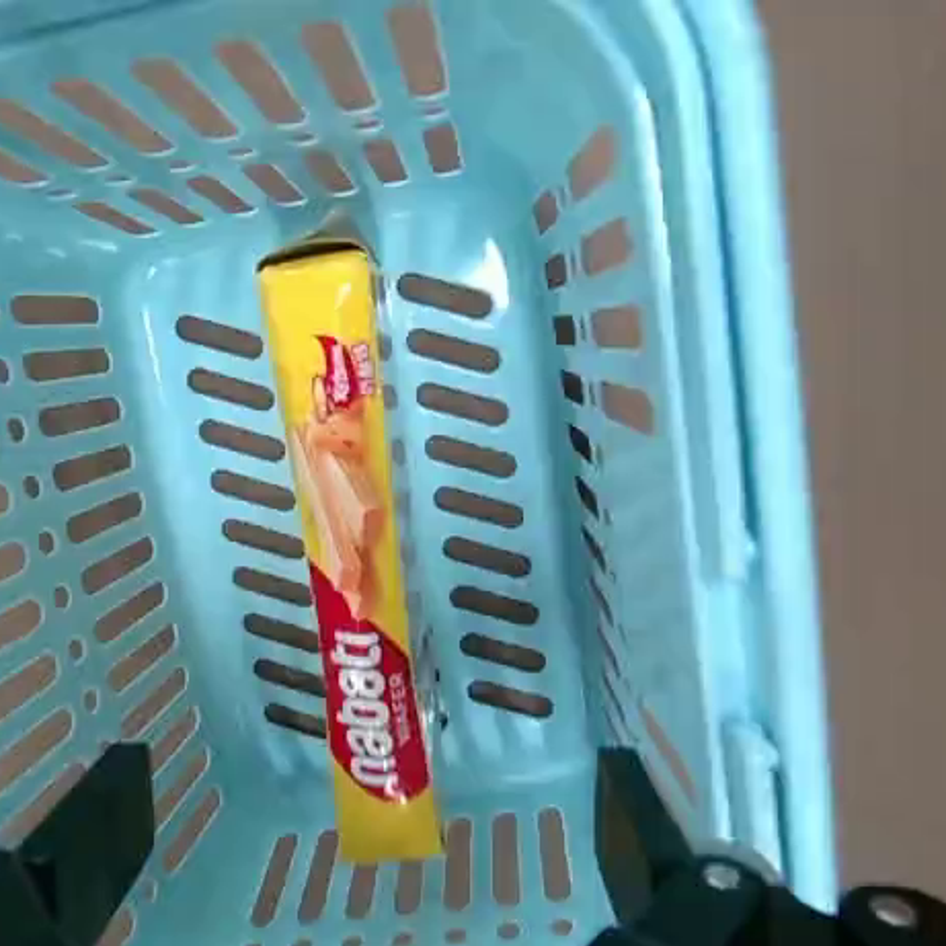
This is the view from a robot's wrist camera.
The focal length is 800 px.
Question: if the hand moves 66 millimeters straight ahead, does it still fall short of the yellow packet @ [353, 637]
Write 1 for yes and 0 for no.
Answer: 1

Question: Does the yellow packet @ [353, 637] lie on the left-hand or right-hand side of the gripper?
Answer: I'm going with left.

